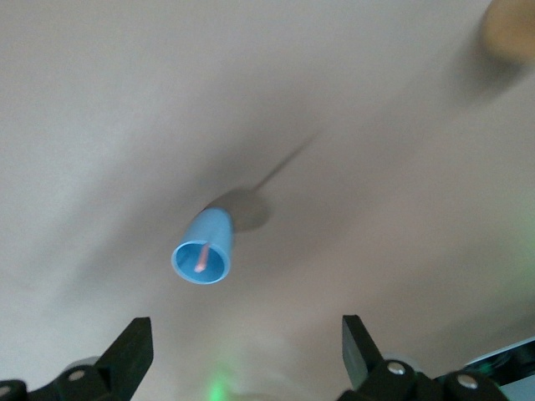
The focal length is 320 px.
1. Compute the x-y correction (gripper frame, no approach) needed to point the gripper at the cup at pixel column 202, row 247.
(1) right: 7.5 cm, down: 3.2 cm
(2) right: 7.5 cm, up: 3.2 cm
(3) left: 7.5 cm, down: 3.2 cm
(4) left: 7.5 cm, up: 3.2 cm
3
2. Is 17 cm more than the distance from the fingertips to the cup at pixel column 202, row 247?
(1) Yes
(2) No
2
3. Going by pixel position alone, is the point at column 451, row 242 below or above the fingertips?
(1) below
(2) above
2
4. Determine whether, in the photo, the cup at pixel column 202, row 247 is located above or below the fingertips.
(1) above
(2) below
1
